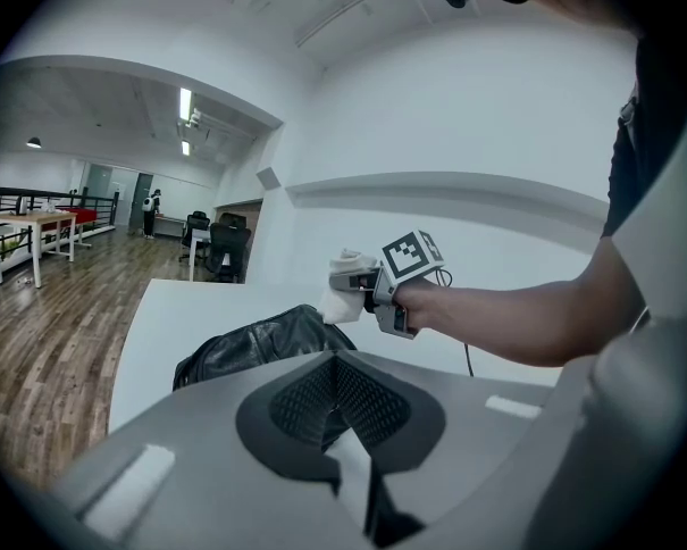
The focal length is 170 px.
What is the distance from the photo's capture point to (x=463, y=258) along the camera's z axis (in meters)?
0.68

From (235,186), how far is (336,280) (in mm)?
3988

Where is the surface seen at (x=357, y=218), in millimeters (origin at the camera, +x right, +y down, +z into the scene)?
(90, -363, 1070)

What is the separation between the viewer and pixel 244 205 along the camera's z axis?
8.697 feet

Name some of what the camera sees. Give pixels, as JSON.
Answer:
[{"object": "thin dark cable", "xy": [468, 363]}]

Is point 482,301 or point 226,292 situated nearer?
point 482,301

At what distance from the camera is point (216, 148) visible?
11.811ft

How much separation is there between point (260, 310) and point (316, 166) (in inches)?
43.51

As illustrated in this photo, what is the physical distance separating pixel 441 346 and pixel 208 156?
6829 millimetres

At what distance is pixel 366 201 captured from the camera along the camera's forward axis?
1030 millimetres

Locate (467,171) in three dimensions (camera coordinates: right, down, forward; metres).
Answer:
(0.495, -0.404, 0.534)

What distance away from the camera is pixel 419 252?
0.23 metres

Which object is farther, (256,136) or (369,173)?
(256,136)

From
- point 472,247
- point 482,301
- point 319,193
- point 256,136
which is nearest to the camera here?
point 482,301

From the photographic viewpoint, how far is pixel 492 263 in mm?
600

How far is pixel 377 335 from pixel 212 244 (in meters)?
2.16

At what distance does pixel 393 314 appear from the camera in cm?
26.2

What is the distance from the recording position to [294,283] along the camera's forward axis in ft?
4.79
